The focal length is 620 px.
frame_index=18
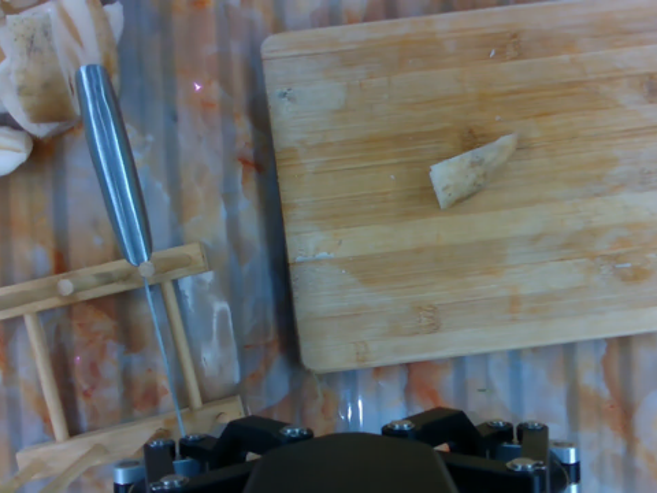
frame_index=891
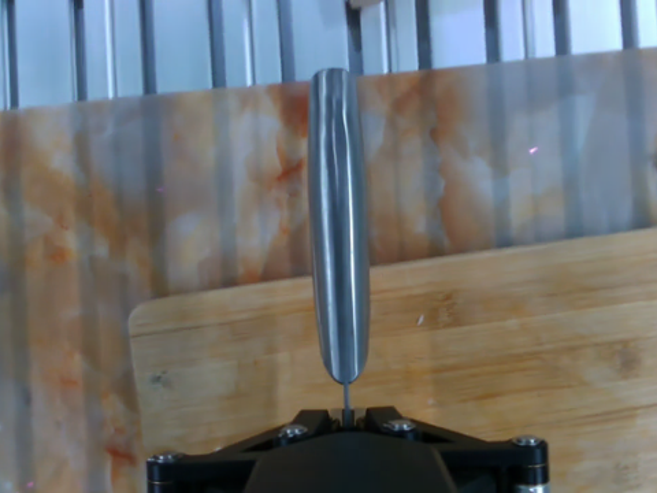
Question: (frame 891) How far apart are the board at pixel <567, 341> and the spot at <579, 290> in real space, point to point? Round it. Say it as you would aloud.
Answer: three centimetres

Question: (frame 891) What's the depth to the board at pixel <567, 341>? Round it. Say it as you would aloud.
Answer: thirty-three centimetres

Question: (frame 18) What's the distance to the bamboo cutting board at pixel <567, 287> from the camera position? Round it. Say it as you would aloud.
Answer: forty-three centimetres

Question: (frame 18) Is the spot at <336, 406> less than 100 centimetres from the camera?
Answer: yep

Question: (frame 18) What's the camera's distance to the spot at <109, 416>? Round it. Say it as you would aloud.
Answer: forty-five centimetres

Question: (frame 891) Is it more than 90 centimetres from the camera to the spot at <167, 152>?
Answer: nope

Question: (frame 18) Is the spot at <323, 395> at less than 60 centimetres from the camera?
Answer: yep

